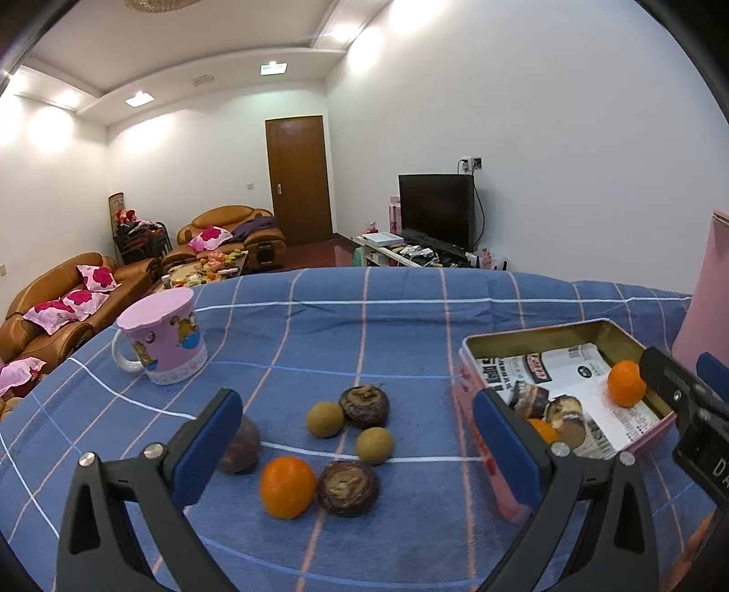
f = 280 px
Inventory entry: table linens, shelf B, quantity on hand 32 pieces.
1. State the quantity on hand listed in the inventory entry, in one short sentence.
The quantity on hand is 32 pieces.
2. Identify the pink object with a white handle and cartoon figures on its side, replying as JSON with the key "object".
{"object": "mug"}
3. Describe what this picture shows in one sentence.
Black gripper fingers reach over a table covered with a blue checked cloth, holding a mug, some small round items and an open box, with a living room in the background.
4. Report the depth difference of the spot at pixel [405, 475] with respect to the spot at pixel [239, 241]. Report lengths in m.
roughly -2.924 m
